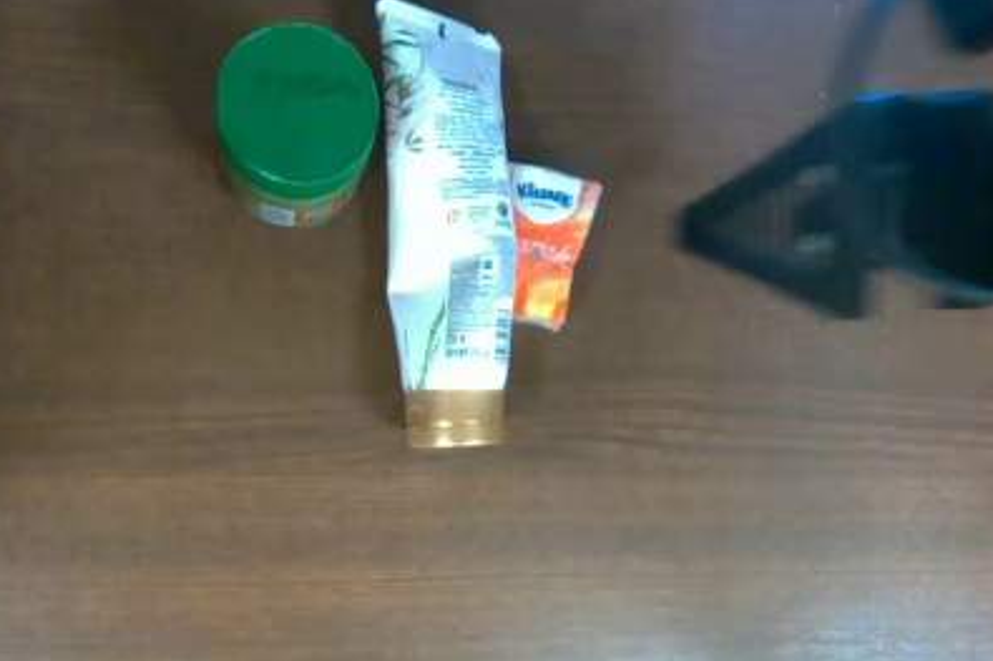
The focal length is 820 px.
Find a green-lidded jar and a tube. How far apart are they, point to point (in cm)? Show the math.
Green-lidded jar: pixel (297, 89), depth ≈ 32.9 cm
Tube: pixel (453, 240), depth ≈ 38.3 cm
Offset across the image ≈ 8.1 cm
Depth offset = 38.3 - 32.9 = 5.4 cm
Distance = sqrt(offset across the image^2 + depth offset^2) = sqrt(8.1^2 + 5.4^2) = 9.7 cm
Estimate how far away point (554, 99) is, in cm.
43.2
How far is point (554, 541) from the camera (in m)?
0.440
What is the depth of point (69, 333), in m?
0.397
